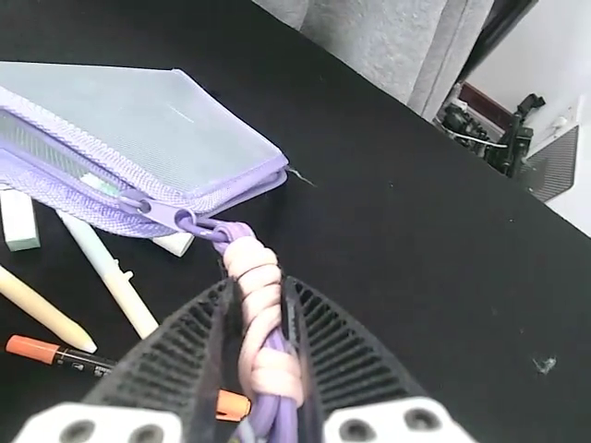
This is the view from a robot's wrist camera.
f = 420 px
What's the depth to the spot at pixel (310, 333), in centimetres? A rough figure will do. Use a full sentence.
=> The scene depth at the spot at pixel (310, 333) is 10 centimetres.
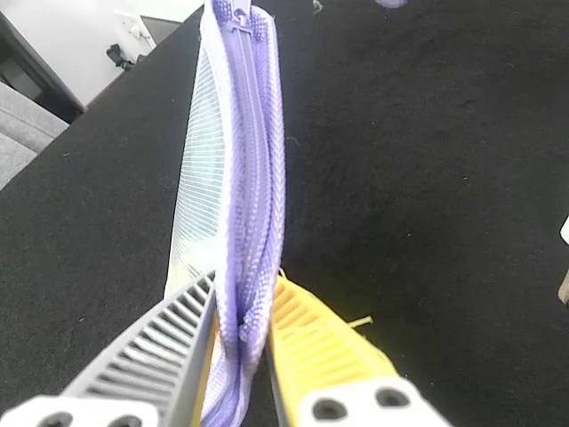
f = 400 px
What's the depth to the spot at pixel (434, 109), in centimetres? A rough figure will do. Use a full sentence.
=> The scene depth at the spot at pixel (434, 109) is 34 centimetres.
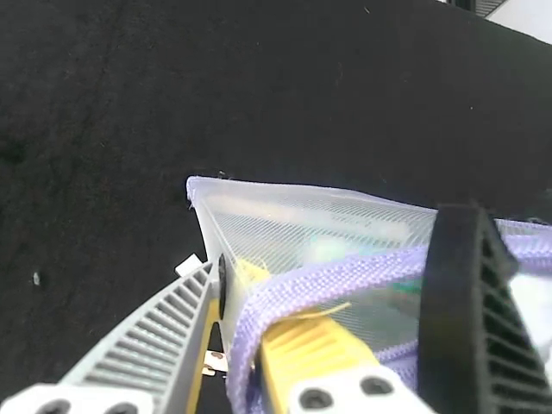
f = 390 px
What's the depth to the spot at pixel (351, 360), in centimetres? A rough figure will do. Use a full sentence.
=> The scene depth at the spot at pixel (351, 360) is 9 centimetres.
